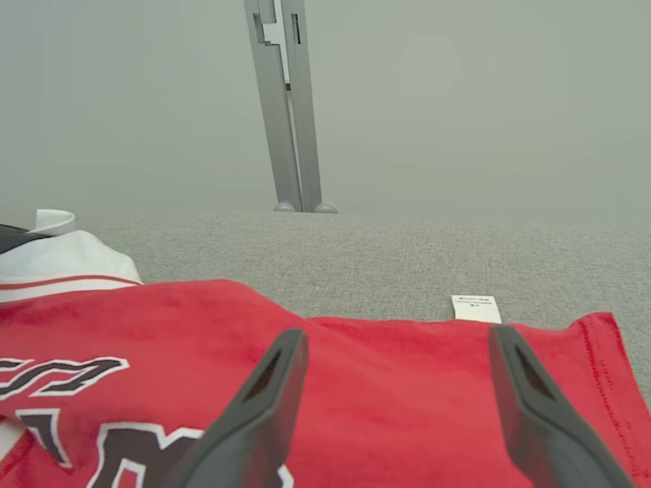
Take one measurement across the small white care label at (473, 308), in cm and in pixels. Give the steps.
True size ~ 2.6 cm
Edges: (454, 308), (498, 309)
Size in the image = sqrt((498 - 454)**2 + (309 - 308)**2) = 44 px
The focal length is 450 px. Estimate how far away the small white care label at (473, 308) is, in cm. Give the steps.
Distance = focal length * true size / size in the image = 450 * 2.6 / 44 = 26.6 cm
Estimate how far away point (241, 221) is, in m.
0.39
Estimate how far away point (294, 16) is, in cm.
58.2
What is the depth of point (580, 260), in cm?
32.1
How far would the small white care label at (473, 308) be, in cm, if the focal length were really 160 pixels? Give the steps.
Distance = focal length * true size / size in the image = 160 * 2.6 / 44 = 9.5 cm
